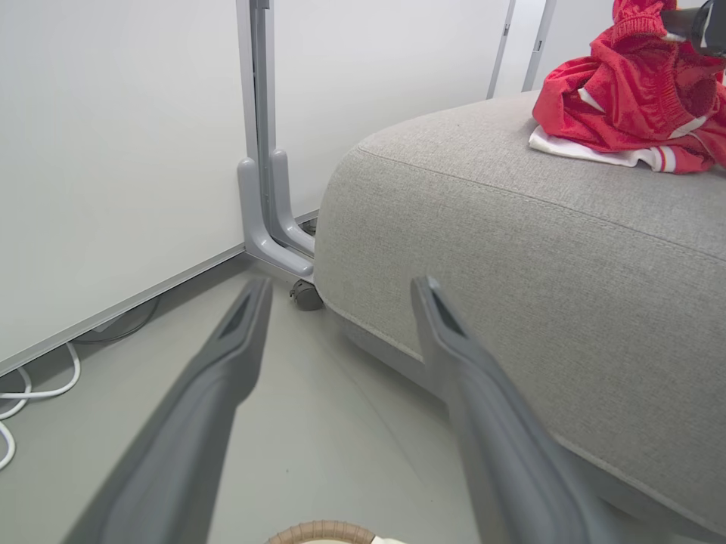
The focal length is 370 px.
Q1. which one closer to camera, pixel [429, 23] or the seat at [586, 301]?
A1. the seat at [586, 301]

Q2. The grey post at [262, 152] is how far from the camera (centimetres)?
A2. 67.4cm

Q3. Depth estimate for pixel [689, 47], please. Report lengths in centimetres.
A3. 30.5cm

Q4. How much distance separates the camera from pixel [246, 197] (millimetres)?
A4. 670mm

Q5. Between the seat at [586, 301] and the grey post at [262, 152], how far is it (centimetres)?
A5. 57.9cm

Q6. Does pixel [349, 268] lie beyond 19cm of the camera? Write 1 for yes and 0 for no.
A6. 1

